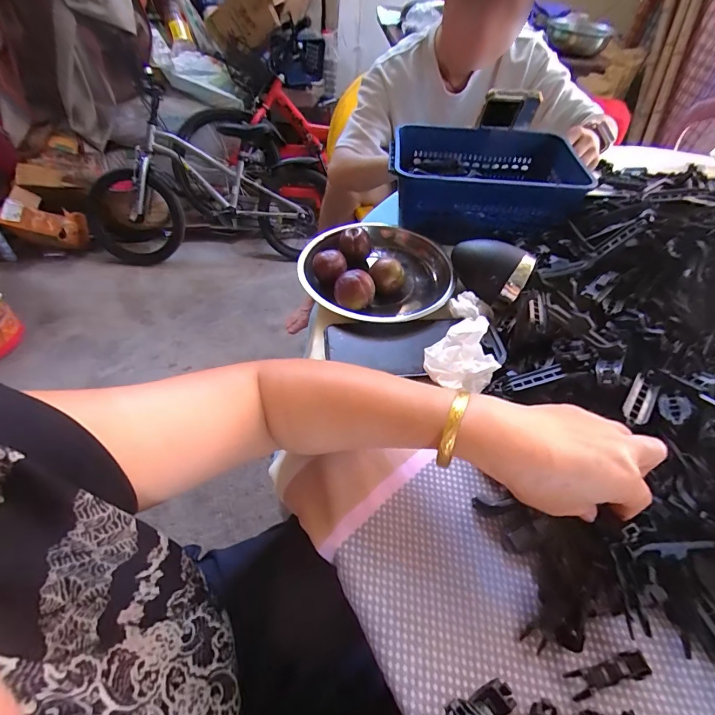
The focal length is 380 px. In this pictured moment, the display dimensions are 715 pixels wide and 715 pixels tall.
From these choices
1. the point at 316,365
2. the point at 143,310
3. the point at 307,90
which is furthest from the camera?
the point at 307,90

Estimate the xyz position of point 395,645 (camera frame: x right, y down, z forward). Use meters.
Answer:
(0.025, 0.190, 0.253)

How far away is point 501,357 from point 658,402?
0.131 meters

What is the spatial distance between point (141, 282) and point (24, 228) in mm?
402

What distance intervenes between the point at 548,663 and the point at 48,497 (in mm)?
308

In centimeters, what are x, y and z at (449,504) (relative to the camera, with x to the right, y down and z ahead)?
(7.5, 11.9, 31.1)

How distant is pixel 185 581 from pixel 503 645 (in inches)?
8.61

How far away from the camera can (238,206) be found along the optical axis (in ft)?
5.672

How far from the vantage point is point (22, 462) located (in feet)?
0.553

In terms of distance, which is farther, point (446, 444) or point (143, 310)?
point (143, 310)

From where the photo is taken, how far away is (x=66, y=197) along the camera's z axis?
55.78 inches

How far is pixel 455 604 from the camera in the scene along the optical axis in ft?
0.879

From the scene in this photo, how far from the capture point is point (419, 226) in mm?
543

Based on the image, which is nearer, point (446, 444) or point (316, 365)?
point (446, 444)

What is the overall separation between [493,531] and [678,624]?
0.416 feet

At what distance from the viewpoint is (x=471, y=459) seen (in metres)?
0.243

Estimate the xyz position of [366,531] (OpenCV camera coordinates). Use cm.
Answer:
(0.7, 13.3, 29.4)

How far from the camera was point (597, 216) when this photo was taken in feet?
1.575

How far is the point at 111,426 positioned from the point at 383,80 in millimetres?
1026

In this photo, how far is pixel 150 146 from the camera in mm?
1431

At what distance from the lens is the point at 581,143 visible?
2.168 feet

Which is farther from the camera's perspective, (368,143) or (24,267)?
(24,267)

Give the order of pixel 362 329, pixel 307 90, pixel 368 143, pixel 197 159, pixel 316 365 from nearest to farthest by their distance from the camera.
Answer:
pixel 316 365
pixel 362 329
pixel 368 143
pixel 197 159
pixel 307 90
